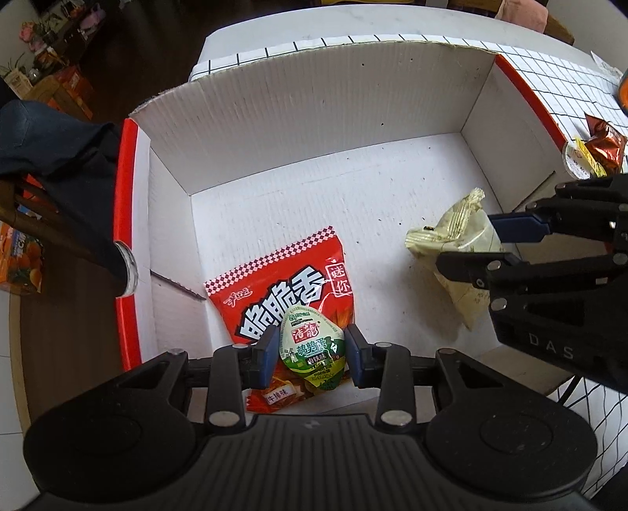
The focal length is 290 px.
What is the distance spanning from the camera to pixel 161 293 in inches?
5.80

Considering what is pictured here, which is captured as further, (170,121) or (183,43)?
(183,43)

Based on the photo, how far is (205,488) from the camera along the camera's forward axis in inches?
1.52

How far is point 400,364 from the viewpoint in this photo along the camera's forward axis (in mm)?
87

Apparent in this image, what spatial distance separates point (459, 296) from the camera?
0.166 meters

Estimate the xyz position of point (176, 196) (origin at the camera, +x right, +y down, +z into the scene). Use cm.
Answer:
(-10.4, -5.0, 20.6)

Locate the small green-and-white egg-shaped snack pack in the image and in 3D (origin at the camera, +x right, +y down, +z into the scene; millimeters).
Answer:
(313, 356), at (1, 46, 139)

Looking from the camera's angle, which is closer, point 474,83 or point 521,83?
point 521,83

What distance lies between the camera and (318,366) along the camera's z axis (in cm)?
13.9

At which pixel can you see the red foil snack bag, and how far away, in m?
[288, 291], 0.184 m

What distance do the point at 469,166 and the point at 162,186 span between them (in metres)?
0.262

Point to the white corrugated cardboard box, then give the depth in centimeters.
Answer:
(314, 114), 19.9 centimeters

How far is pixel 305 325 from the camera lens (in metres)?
0.146

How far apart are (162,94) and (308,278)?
0.498 ft

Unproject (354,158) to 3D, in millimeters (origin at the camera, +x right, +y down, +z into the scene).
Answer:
(38, -90, 243)

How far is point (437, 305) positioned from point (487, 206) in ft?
0.341

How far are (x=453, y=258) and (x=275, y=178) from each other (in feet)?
0.522

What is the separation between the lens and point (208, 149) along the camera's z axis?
0.200 meters

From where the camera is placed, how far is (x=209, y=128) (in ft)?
0.597
